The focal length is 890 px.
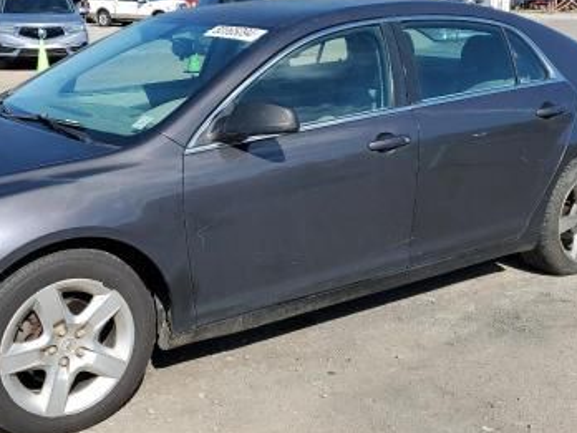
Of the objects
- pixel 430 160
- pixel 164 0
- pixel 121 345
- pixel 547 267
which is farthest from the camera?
pixel 164 0

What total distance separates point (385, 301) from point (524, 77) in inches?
55.8

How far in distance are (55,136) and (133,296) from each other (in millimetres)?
808

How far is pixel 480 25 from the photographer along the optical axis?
15.7 ft

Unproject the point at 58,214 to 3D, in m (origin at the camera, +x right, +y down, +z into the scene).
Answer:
(-0.84, -0.01, 3.23)

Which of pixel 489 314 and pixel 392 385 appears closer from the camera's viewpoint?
pixel 392 385

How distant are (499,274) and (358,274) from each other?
1.53 m

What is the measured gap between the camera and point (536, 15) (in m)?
59.9

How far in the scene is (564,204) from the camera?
517 cm

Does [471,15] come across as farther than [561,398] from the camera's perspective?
Yes

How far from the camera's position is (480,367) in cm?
416

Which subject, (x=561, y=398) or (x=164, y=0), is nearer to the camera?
(x=561, y=398)

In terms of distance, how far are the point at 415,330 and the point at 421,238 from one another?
492 mm

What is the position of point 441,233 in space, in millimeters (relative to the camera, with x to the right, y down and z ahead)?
(755, 82, 4483)

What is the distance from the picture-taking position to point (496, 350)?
4342 mm

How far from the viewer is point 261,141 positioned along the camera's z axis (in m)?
3.76

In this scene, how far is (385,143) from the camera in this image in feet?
13.5

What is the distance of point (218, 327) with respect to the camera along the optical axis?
3795 millimetres

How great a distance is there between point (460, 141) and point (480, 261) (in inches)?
29.0

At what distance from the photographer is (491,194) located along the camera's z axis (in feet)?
15.3

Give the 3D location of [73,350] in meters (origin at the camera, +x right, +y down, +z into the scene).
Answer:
(-0.83, 0.52, 3.39)

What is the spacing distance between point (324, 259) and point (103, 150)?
112 cm

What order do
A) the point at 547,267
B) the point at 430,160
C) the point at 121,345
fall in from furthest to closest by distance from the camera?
the point at 547,267
the point at 430,160
the point at 121,345
